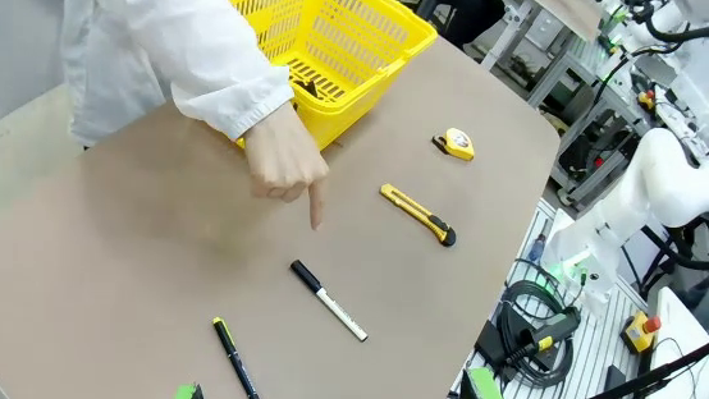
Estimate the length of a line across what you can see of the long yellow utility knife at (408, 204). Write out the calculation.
Physical span ≈ 14.6 cm
Endpoints: (384, 184), (454, 242)
Span in pixels = √((454 - 384)² + (242 - 184)²) = 91 px
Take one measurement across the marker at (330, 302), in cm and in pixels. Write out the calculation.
Physical span ≈ 13.7 cm
Endpoints: (294, 263), (365, 340)
Span in pixels = √((365 - 294)² + (340 - 263)²) = 105 px
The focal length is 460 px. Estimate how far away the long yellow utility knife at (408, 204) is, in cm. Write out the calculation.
Distance = focal length × physical span / span in pixels = 460 × 14.6 / 91 = 73.8 cm
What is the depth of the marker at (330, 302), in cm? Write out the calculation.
Distance = focal length × physical span / span in pixels = 460 × 13.7 / 105 = 60.0 cm
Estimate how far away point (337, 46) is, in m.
0.791
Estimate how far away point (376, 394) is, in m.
0.562
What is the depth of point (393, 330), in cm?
61.4
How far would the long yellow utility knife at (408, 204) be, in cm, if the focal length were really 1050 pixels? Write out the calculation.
Distance = focal length × physical span / span in pixels = 1050 × 14.6 / 91 = 168.5 cm
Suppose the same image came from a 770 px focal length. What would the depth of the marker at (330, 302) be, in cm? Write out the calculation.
Distance = focal length × physical span / span in pixels = 770 × 13.7 / 105 = 100.5 cm
